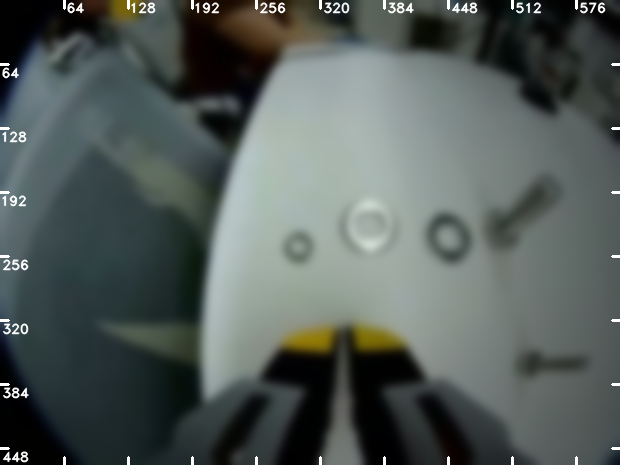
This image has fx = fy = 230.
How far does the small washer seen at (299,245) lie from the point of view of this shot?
approximately 14.7 cm

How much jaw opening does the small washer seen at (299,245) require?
approximately 1.8 cm

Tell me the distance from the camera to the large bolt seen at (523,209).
approximately 10.9 cm

